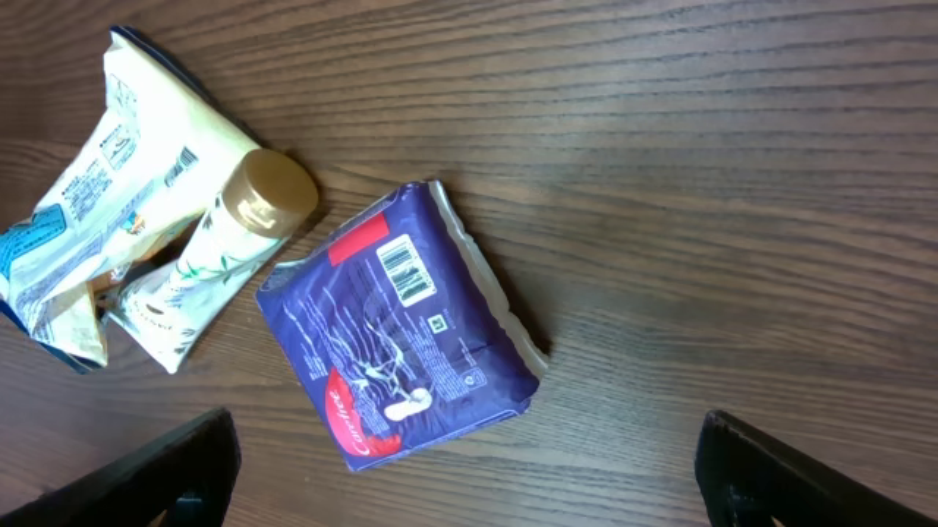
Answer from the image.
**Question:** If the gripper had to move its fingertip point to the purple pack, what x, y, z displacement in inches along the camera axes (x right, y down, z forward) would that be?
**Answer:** [-0.9, 0.7, 5.8]

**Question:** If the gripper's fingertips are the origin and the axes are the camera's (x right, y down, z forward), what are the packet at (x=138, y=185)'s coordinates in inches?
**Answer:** [-8.3, -3.3, 8.3]

